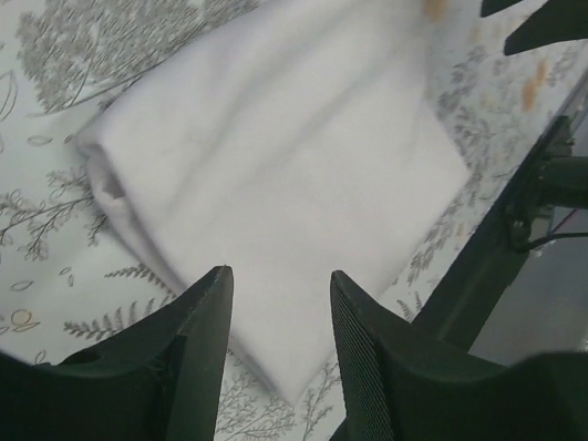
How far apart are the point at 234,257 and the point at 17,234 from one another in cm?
9.9

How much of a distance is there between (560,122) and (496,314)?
0.867ft

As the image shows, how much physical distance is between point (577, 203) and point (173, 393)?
0.562m

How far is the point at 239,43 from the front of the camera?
0.698ft

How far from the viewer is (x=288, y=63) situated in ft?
0.770

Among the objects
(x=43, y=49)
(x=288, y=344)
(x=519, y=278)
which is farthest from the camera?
(x=519, y=278)

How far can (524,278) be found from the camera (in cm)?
57.9

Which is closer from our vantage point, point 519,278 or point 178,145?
point 178,145

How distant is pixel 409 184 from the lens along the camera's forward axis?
0.303 m

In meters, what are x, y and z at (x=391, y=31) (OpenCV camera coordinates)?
(0.062, -0.121, 0.281)

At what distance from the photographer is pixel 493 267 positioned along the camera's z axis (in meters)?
0.505

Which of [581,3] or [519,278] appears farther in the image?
[519,278]

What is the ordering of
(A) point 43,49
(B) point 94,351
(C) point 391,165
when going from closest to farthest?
(B) point 94,351 → (A) point 43,49 → (C) point 391,165

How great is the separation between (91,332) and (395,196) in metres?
0.199

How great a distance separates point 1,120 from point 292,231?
14.7 cm

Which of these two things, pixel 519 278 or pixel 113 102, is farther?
pixel 519 278

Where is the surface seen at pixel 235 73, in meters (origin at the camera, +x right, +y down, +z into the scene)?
(-0.029, -0.072, 0.212)

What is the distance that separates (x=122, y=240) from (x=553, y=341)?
74.3 centimetres

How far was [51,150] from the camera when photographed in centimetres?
18.2

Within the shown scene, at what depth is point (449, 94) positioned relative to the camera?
38.6 centimetres

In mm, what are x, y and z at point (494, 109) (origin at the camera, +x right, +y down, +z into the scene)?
(205, -114, 448)

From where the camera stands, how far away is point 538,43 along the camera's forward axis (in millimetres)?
249

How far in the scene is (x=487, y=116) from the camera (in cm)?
44.1
